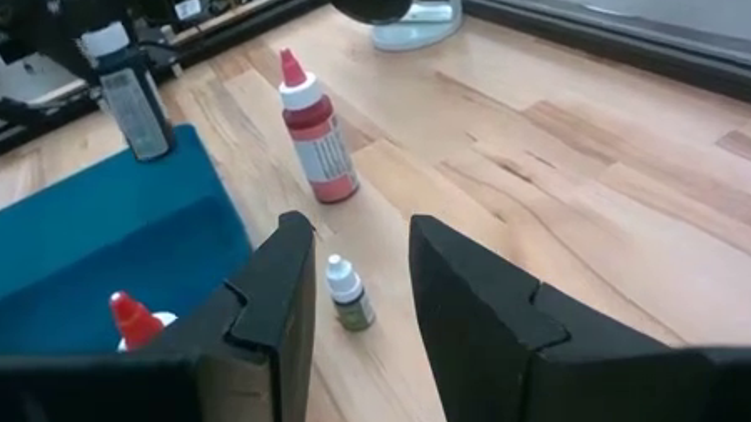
**Question:** If you rotated this photo by 180 degrees, would the red-topped bottle seen at column 311, row 119 be the higher of the two, compared with the red cap seen at column 139, row 324?
**Answer:** No

**Question:** Suppose someone mistakenly exchanged the positions of the red cap seen at column 139, row 324 and the red-topped bottle seen at column 311, row 119. Would the red cap seen at column 139, row 324 end up on the left or right of the red-topped bottle seen at column 311, row 119 from this camera's view?
**Answer:** Right

**Question:** Which horizontal direction in the image must a gripper holding the red cap seen at column 139, row 324 go to deliver it to the red-topped bottle seen at column 311, row 119, left or right?
**Answer:** Right

